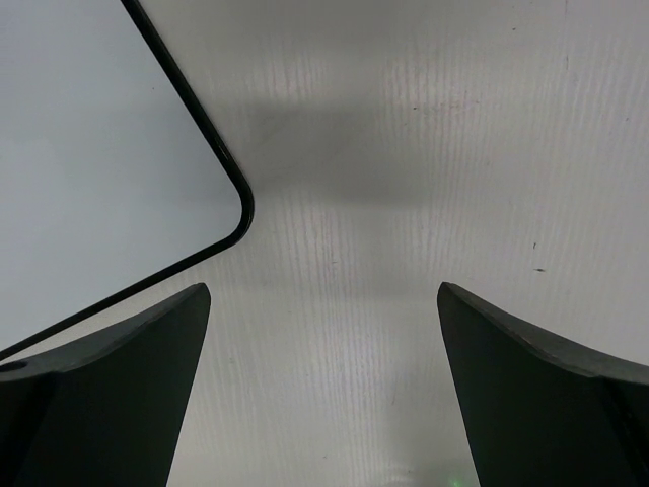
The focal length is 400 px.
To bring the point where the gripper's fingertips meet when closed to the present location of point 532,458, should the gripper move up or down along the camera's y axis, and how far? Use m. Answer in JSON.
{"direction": "down", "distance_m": 0.027}

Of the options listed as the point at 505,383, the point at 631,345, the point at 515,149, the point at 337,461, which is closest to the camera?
the point at 505,383

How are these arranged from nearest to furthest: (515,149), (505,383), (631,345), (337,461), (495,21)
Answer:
1. (505,383)
2. (495,21)
3. (515,149)
4. (631,345)
5. (337,461)

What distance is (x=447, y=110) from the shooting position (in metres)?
0.184

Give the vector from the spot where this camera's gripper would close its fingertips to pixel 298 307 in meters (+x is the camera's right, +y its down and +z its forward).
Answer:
(-0.014, 0.017, 0.081)

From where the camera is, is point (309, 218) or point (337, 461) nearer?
point (309, 218)

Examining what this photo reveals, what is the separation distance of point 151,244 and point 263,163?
7.8cm

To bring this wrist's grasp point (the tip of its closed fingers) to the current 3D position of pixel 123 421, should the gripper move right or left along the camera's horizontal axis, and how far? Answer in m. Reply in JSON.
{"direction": "left", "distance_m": 0.044}

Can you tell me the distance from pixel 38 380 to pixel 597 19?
8.93 inches

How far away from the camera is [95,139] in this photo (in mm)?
197

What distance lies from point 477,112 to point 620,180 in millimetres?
81

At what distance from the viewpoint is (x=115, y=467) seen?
0.281 feet

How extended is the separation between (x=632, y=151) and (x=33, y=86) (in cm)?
28.9

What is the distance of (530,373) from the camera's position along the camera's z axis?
8.3cm

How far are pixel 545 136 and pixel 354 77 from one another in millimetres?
95

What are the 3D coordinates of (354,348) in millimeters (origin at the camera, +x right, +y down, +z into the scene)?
(17, 60, 240)

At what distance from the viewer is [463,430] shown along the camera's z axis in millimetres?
262

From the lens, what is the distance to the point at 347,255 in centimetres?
21.6

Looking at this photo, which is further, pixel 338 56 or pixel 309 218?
pixel 309 218

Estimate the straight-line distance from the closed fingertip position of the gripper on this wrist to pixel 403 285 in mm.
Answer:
85

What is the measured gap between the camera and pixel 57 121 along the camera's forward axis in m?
0.195

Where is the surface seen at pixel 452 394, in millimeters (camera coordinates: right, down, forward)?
(81, 92, 250)

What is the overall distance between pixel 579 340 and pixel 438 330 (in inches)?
3.24

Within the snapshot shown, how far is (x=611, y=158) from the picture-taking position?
189 mm

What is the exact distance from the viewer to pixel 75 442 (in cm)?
7.2

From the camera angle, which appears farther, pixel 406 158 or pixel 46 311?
pixel 46 311

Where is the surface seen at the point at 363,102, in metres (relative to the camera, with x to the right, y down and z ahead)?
(0.018, -0.068, 0.185)
